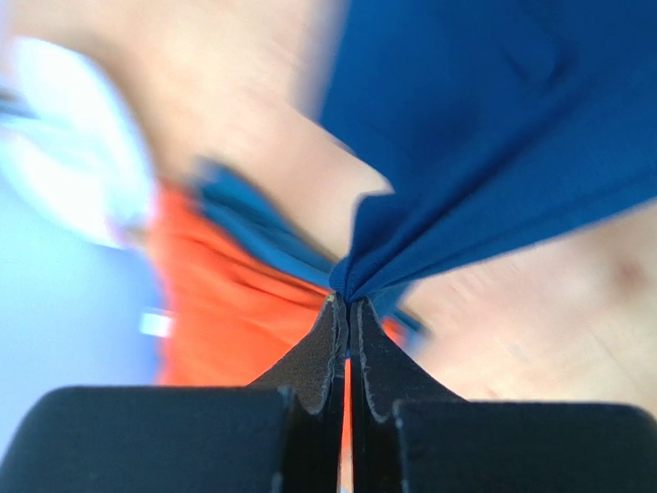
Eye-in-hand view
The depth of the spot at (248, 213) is 36.4 centimetres.
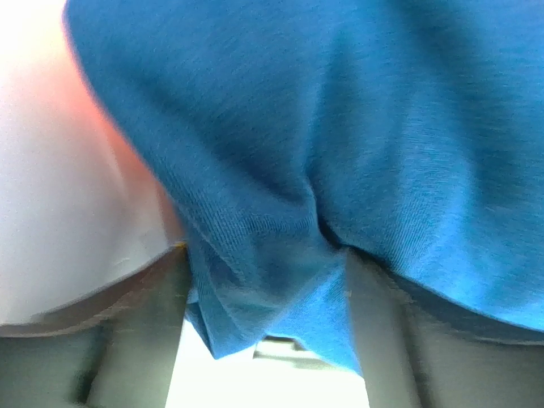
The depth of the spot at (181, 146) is 11.1 centimetres.
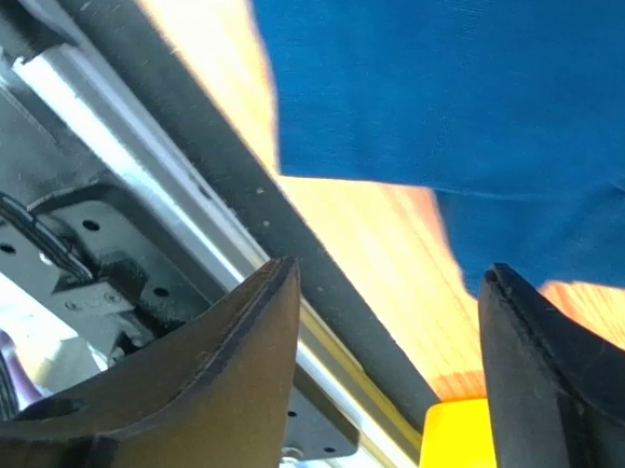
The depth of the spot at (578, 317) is 26.8 centimetres.
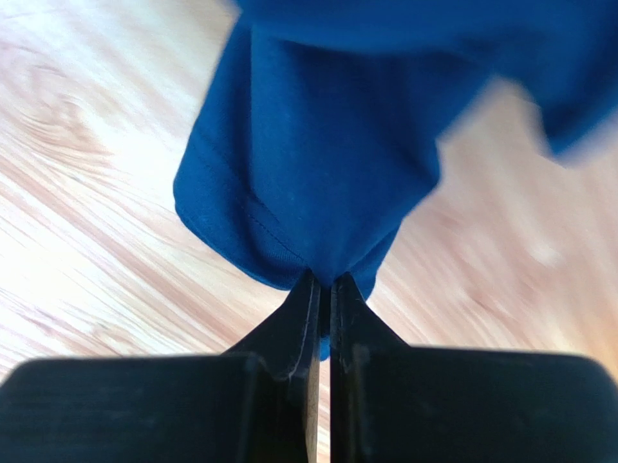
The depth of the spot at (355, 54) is 15.2 centimetres.
